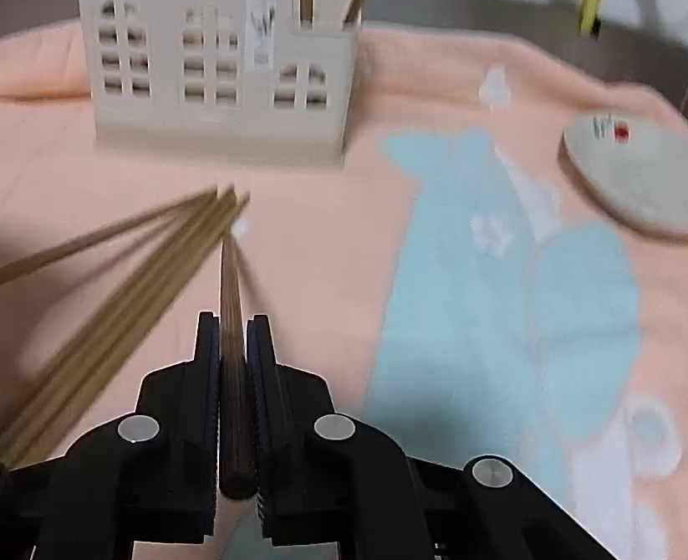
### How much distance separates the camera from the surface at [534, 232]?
353 millimeters

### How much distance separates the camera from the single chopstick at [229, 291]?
264 millimeters

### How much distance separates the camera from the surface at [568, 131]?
421 millimeters

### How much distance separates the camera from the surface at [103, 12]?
275 millimeters

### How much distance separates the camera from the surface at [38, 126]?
353 millimeters

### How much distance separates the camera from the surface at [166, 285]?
263 millimeters

